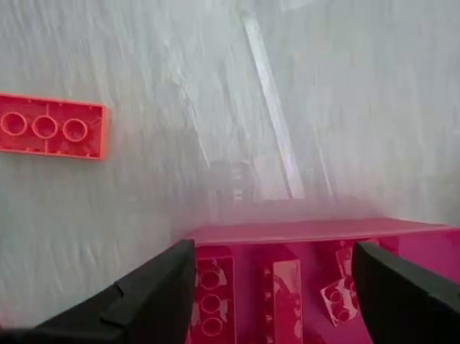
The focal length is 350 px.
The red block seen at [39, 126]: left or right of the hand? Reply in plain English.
I'd say left.
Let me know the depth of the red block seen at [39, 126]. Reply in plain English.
Looks like 19.6 cm.
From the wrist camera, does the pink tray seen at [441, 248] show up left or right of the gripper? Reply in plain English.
I'm going with right.
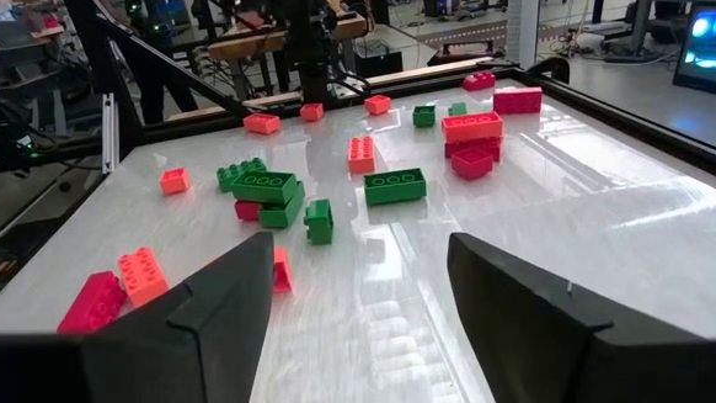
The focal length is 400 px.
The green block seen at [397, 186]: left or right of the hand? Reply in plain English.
I'd say right.
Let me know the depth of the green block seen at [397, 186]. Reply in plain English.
Looks like 42.3 cm.
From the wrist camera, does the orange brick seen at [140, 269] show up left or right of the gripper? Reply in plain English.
I'm going with left.
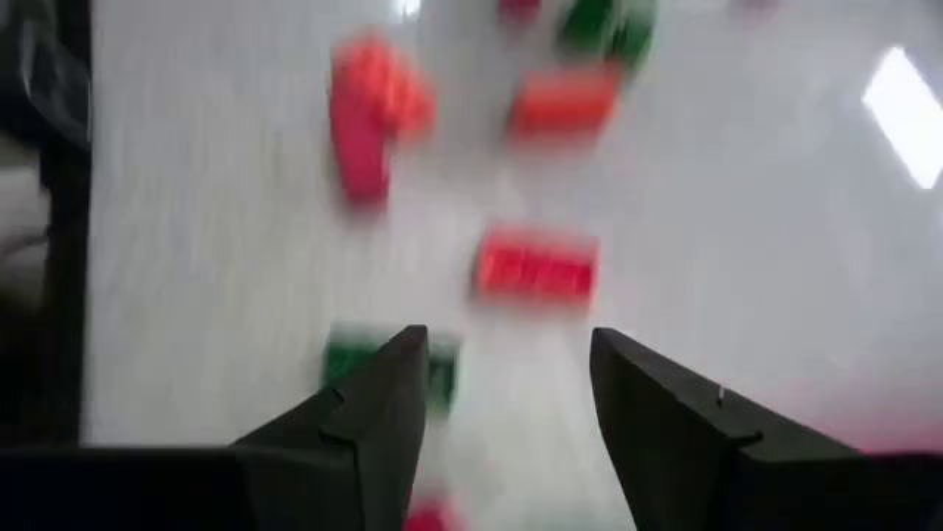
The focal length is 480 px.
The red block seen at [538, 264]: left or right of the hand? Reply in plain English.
I'd say right.
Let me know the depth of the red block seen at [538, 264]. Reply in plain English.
Looks like 25.8 cm.
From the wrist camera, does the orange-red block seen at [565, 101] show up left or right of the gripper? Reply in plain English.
I'm going with right.
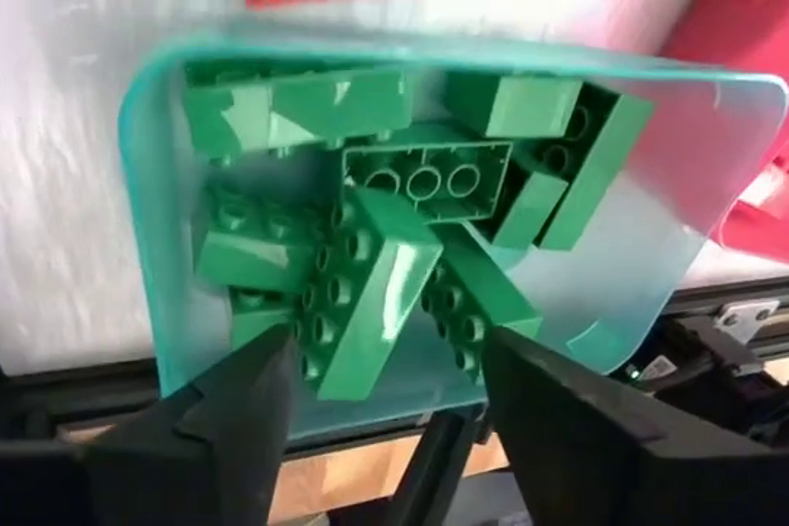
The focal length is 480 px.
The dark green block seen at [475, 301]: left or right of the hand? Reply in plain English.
I'd say right.
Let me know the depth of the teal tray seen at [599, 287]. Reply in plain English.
Looks like 20.6 cm.
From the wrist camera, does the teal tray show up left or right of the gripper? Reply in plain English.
I'm going with right.
